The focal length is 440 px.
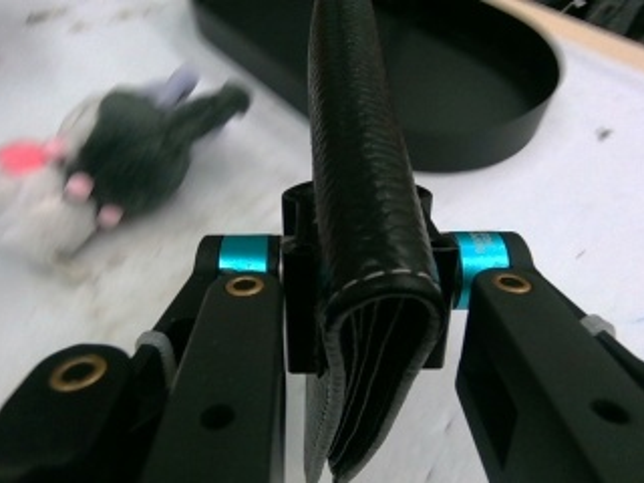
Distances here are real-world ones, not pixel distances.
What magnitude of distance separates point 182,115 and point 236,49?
122 millimetres

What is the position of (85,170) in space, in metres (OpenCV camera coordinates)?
(-0.103, -0.031, 0.188)

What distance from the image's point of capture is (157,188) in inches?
7.99

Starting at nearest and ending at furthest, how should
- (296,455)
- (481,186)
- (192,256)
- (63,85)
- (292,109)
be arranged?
(296,455)
(192,256)
(481,186)
(292,109)
(63,85)

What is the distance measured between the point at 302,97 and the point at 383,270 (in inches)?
8.09

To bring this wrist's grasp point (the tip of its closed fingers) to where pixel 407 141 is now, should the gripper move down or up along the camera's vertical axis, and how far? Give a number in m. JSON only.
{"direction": "up", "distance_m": 0.058}

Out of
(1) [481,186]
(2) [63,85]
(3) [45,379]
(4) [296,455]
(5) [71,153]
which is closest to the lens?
(3) [45,379]

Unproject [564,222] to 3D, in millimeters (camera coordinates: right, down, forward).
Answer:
(122, -10, 221)

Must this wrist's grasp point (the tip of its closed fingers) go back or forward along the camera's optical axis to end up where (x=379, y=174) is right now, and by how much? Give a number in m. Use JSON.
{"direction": "back", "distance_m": 0.025}

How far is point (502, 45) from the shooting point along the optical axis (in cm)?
29.7

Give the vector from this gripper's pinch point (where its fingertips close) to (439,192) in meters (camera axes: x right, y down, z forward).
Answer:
(0.055, -0.033, 0.121)

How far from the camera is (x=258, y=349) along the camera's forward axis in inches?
2.46

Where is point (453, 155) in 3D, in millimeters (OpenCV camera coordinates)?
(69, -45, 230)

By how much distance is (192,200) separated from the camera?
0.232m

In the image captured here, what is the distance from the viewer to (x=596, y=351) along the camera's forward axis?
61 millimetres

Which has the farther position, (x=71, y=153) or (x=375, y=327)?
(x=71, y=153)

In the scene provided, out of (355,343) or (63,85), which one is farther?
(63,85)

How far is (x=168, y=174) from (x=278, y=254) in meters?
0.129

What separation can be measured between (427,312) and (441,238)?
22mm

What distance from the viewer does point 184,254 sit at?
21.1cm

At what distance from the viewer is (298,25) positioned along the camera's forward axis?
34.1 cm

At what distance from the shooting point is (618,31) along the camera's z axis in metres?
1.360

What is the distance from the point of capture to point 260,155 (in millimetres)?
253

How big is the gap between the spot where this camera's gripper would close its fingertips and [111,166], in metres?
0.131

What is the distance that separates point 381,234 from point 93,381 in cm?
5.0

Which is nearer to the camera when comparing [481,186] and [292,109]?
[481,186]

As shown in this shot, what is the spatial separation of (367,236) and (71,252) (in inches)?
6.90
